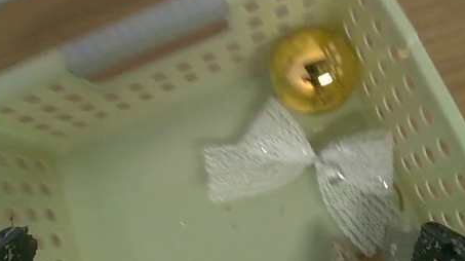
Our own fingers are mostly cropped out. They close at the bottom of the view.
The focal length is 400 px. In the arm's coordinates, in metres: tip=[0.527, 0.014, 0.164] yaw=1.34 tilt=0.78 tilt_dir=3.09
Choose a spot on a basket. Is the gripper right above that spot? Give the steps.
Basket: at (15, 163)
Spot straight below the gripper: (265, 243)
Gap right in the picture ≈ -0.132 m
Gap up in the picture ≈ 0.042 m
Picture right, in the arm's axes = (cos(yaw), sin(yaw)) = (cos(1.34), sin(1.34)) = (0.229, 0.973)
Picture up, in the arm's axes = (-sin(yaw), cos(yaw)) = (-0.973, 0.229)
Move = gap right * picture right + gap up * picture up = -0.132 * (0.229, 0.973) + 0.042 * (-0.973, 0.229) = (-0.071, -0.119) m
Goal = tip + move = (0.527, 0.014) + (-0.071, -0.119) = (0.456, -0.105) m
Length of the move = sqrt((-0.071)^2 + (-0.119)^2) = 0.139 m
Lined up (within 0.02 m)? 0.139 >= 0.02, so no
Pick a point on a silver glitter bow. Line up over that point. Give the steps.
Silver glitter bow: at (303, 163)
Spot straight below the gripper: (265, 243)
Gap right in the picture ≈ 0.023 m
Gap up in the picture ≈ 0.041 m
Picture right, in the arm's axes = (cos(yaw), sin(yaw)) = (cos(1.34), sin(1.34)) = (0.229, 0.973)
Picture up, in the arm's axes = (-sin(yaw), cos(yaw)) = (-0.973, 0.229)
Move = gap right * picture right + gap up * picture up = 0.023 * (0.229, 0.973) + 0.041 * (-0.973, 0.229) = (-0.035, 0.032) m
Goal = tip + move = (0.527, 0.014) + (-0.035, 0.032) = (0.492, 0.046) m
Length of the move = sqrt((-0.035)^2 + 0.032^2) = 0.047 m
Lined up before the move (within 0.02 m)? 0.047 >= 0.02, so no
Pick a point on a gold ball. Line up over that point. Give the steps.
Gold ball: at (313, 69)
Spot straight below the gripper: (265, 243)
Gap right in the picture ≈ 0.031 m
Gap up in the picture ≈ 0.085 m
Picture right, in the arm's axes = (cos(yaw), sin(yaw)) = (cos(1.34), sin(1.34)) = (0.229, 0.973)
Picture up, in the arm's axes = (-sin(yaw), cos(yaw)) = (-0.973, 0.229)
Move = gap right * picture right + gap up * picture up = 0.031 * (0.229, 0.973) + 0.085 * (-0.973, 0.229) = (-0.076, 0.050) m
Goal = tip + move = (0.527, 0.014) + (-0.076, 0.050) = (0.451, 0.064) m
Length of the move = sqrt((-0.076)^2 + 0.050^2) = 0.091 m
Lined up before the move (within 0.02 m)? 0.091 >= 0.02, so no
